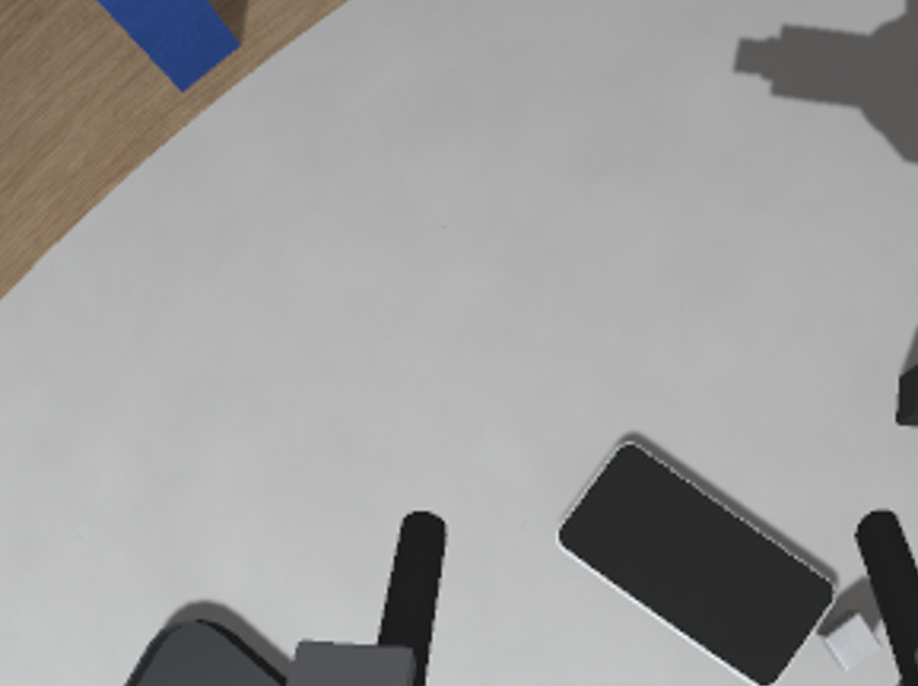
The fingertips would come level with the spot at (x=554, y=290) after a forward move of 0.306 m.
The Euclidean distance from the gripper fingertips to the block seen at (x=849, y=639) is 0.295 m.
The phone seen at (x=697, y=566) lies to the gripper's right.
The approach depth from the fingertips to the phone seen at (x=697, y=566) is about 0.176 m.
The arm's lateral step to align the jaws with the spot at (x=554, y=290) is 0.027 m to the left.
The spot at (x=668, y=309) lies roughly 0.321 m from the fingertips.
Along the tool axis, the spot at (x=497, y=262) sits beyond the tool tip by 0.322 m.
